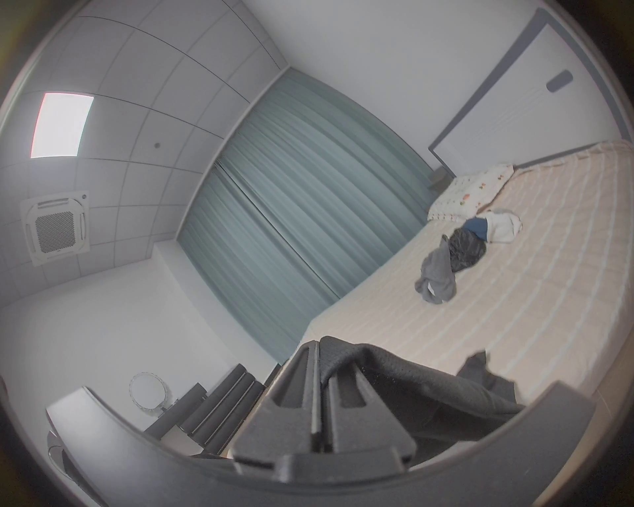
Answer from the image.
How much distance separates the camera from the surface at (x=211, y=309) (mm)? The camera is 2359 mm from the surface at (x=211, y=309).
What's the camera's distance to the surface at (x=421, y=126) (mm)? 1035 mm.
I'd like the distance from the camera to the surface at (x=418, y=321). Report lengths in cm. The surface at (x=418, y=321) sits about 53.8 cm away.
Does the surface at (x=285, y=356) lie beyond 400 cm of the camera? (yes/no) No.
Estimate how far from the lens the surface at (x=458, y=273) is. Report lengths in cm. Close to 54.5 cm.
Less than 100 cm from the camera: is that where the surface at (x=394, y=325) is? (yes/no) Yes.
